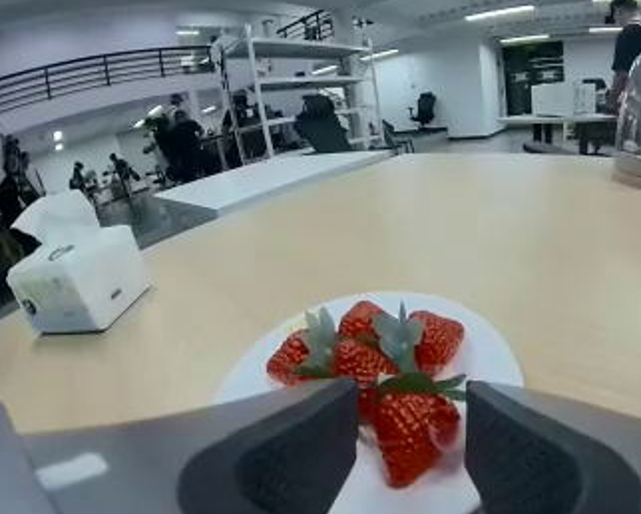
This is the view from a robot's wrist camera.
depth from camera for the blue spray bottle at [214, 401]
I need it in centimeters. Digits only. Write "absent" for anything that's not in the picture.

absent

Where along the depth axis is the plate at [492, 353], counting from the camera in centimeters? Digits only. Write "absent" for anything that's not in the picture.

12.8

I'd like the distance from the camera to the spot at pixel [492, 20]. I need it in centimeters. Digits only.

380.3

